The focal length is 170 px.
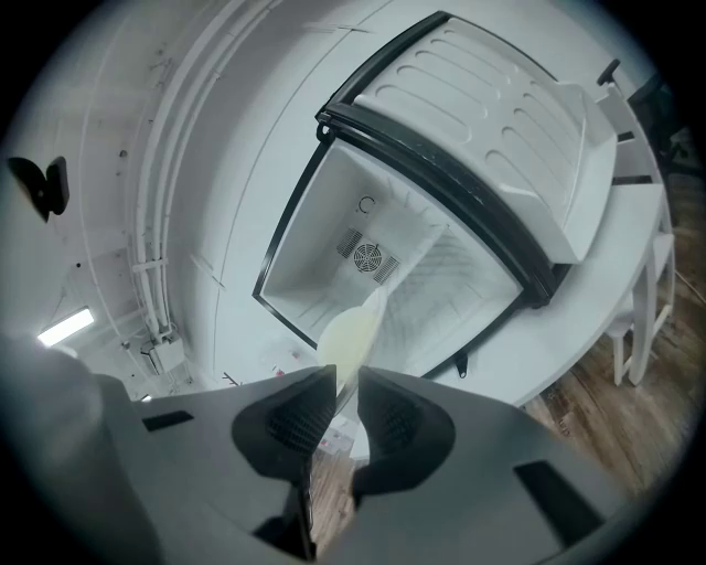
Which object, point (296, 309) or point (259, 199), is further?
point (259, 199)

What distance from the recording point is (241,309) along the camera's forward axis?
1.357 meters

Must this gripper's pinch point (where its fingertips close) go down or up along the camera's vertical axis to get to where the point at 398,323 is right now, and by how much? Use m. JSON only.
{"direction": "down", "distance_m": 0.079}

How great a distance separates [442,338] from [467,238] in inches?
8.47

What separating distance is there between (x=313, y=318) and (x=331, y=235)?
0.245 metres

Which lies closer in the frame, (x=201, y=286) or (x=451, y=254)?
(x=451, y=254)

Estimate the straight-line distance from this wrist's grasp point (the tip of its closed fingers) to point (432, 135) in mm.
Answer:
266

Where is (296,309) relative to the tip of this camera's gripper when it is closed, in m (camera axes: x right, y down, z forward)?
(-0.128, 0.015, 0.303)

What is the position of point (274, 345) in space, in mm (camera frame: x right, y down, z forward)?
(-624, 523, 1265)

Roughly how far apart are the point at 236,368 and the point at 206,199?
196.4cm

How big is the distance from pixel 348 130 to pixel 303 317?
387 millimetres

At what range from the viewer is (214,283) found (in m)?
1.390

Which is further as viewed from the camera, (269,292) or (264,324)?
(264,324)

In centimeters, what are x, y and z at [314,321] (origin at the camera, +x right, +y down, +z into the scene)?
(-8.8, 9.9, 41.4)

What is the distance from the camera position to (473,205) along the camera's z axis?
6.66 inches

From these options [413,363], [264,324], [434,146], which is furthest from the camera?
[264,324]

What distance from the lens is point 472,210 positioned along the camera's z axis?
0.175m

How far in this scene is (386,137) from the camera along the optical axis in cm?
16.8

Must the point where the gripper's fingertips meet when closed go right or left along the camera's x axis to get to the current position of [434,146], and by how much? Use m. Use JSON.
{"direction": "right", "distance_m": 0.110}

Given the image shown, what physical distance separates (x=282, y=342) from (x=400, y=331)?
112.5cm

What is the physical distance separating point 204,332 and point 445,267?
2721mm

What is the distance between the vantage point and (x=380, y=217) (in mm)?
438

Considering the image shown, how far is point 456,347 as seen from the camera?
0.918ft

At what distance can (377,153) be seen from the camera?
20.8 centimetres

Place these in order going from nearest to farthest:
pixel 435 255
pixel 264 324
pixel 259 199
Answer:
pixel 435 255 → pixel 259 199 → pixel 264 324

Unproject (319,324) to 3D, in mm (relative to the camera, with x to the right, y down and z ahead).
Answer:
(-77, 108, 414)

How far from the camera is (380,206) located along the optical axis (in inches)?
16.88
